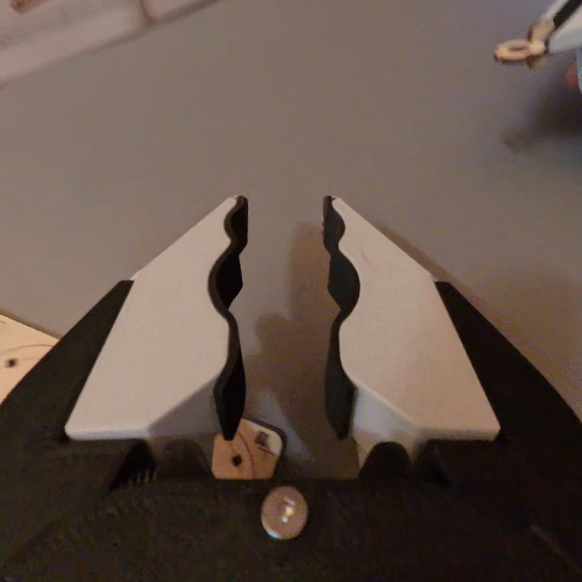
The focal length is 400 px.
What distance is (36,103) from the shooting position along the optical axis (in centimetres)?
19.7

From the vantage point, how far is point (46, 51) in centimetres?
20.2

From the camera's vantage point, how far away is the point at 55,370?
7.5cm

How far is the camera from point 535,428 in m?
0.067

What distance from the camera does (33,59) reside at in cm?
20.1

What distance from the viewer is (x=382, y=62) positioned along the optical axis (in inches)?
9.67

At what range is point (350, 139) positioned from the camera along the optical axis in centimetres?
22.0

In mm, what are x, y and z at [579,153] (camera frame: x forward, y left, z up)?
(242, -184, 91)

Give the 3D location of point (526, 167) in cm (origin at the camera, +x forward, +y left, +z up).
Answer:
(23.2, -14.3, 7.8)

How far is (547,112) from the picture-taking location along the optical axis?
252 millimetres

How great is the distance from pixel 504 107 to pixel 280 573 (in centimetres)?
28.8

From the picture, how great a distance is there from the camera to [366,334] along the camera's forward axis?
8.2 centimetres

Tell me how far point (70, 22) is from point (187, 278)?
20.4cm

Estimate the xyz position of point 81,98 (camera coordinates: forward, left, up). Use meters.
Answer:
(0.202, 0.112, 0.106)
